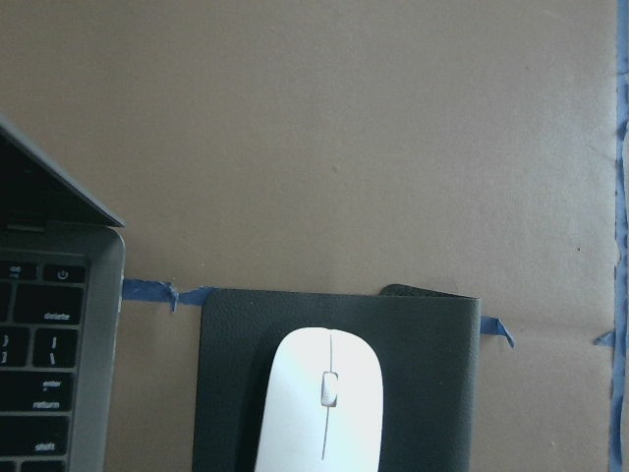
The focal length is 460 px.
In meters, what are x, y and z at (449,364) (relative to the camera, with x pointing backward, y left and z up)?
(-0.236, -0.069, -0.065)

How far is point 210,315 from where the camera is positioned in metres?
0.22

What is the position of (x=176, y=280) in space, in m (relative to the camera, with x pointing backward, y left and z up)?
(-0.222, 0.067, -0.020)

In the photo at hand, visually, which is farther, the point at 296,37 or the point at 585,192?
the point at 585,192

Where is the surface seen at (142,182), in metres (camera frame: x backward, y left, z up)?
(-0.223, 0.084, 0.027)

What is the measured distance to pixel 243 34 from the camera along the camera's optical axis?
245 mm

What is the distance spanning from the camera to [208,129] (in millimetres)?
234

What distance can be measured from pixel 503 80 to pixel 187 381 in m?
0.25

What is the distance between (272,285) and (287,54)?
126mm

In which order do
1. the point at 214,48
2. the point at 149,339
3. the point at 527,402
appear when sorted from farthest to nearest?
the point at 527,402
the point at 214,48
the point at 149,339

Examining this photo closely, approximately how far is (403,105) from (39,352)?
0.727ft

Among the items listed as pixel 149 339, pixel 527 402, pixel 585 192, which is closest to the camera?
pixel 149 339

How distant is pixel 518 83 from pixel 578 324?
0.15m

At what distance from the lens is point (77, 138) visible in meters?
0.22

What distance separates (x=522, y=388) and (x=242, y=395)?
0.525ft

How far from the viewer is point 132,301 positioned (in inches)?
8.52

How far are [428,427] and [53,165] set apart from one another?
0.21m

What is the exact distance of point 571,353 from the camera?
10.76 inches

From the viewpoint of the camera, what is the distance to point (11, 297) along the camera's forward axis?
196 mm

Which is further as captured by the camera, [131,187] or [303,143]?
[303,143]

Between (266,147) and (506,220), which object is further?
(506,220)

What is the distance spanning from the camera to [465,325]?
0.24 metres

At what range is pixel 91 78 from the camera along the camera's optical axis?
0.22 meters
